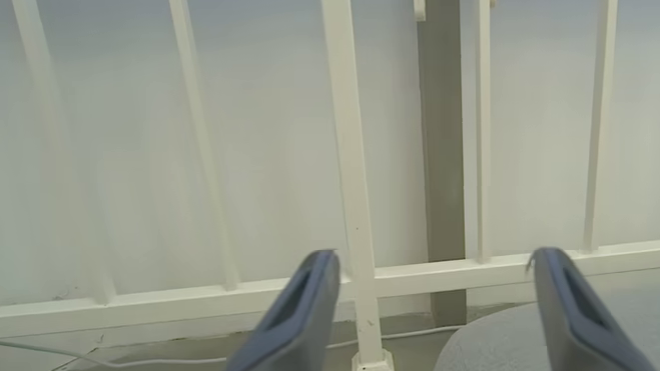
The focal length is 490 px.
What is the distance between the camera and the point at <100, 85>?
Answer:
967 mm
For this image, is the point at <172, 57> less than 600 mm away from the camera?
Answer:
No
how far away is the point at <449, 317> from the camera in this shot
Answer:
978 mm
Let me know the depth of the point at <133, 6>.
Answer:
929 mm
Could you work out the distance between the point at <449, 317> and the point at <107, 149>?
Answer:
734 mm
Find the depth of the point at <107, 149>.
Answer:
996 mm
Not the pixel distance, the real one: how far is the point at <133, 6> from the point at <220, 216>?
Answer:
427 mm
How much more remote from the camera is the point at <228, 150> than the point at <220, 216>?
Answer:
222 mm
